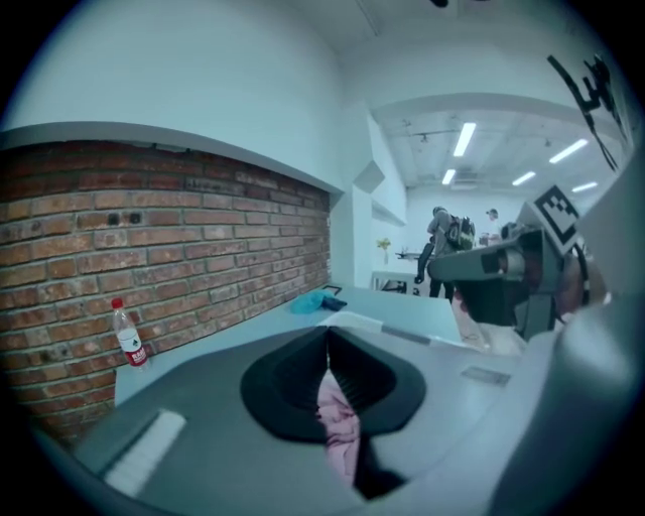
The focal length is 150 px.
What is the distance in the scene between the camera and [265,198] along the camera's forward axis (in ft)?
2.181

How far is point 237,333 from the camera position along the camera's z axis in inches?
19.88

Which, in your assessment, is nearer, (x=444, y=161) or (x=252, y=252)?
(x=252, y=252)

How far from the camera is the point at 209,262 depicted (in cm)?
47.3

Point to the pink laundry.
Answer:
(342, 428)

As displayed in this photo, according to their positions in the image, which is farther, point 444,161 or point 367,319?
point 444,161

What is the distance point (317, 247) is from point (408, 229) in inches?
200.67

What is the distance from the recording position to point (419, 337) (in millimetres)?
195

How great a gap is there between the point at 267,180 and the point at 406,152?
3.797 metres

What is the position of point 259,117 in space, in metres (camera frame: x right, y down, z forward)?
(-0.247, -0.516, 0.441)

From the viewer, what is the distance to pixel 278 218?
29.07 inches

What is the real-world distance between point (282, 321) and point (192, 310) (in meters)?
0.354

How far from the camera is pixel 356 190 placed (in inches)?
41.73

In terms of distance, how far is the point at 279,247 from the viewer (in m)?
0.752

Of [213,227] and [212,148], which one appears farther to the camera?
[213,227]

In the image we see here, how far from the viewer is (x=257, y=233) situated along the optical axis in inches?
25.28

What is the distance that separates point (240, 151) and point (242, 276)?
0.483 metres

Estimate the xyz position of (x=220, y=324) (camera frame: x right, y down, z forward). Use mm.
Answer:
(-409, 284, 497)
